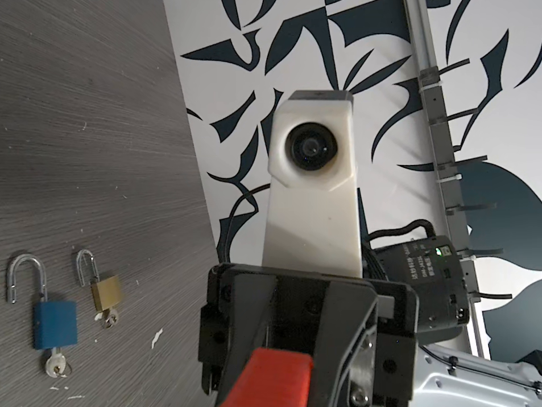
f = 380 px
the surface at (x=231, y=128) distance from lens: 78.9 cm.
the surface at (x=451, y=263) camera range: 24.4 cm.
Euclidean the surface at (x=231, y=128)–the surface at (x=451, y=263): 60.6 cm.
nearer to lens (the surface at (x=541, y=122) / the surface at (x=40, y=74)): The surface at (x=40, y=74).
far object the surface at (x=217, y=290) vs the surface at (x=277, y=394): The surface at (x=217, y=290).
